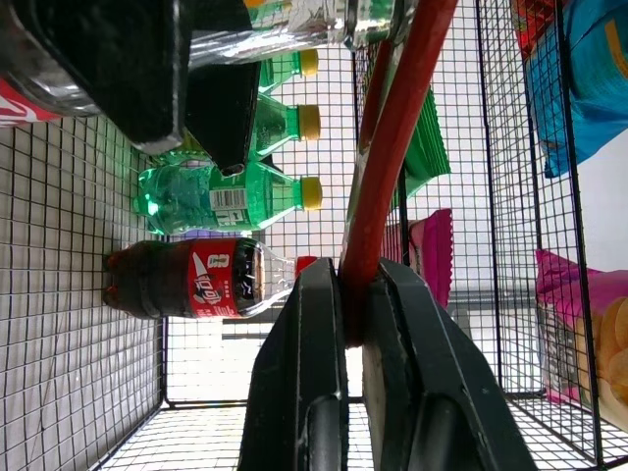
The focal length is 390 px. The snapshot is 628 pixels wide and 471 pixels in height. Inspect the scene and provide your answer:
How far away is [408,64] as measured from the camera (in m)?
0.065

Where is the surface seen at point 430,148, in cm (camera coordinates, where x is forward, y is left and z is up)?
(23.6, -7.3, 5.3)

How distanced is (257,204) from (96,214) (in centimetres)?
12.4

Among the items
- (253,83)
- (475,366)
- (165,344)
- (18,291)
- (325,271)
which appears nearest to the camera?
(475,366)

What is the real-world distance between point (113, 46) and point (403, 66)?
4.9cm

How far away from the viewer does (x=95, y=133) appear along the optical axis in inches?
11.16

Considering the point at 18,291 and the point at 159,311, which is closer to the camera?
the point at 18,291

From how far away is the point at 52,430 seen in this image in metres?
0.218

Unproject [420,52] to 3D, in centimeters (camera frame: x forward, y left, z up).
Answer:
(6.4, -1.8, 3.1)

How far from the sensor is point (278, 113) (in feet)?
1.125

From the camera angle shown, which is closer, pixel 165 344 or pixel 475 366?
pixel 475 366

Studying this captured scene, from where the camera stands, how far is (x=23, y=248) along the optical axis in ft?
0.670

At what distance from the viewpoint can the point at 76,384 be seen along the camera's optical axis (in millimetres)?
247

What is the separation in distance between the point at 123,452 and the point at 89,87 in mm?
330

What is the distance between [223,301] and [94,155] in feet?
0.466

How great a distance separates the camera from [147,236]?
37.4 cm

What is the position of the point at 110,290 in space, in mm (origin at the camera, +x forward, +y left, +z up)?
(292, 152, -42)

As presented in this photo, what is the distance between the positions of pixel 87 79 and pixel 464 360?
3.09 inches

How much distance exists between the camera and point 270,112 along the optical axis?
340 mm

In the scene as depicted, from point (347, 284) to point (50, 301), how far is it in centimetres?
21.7

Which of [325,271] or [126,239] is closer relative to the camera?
[325,271]

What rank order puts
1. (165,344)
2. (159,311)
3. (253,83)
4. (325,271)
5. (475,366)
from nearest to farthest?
(475,366)
(325,271)
(253,83)
(159,311)
(165,344)

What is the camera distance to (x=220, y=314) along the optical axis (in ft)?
0.978
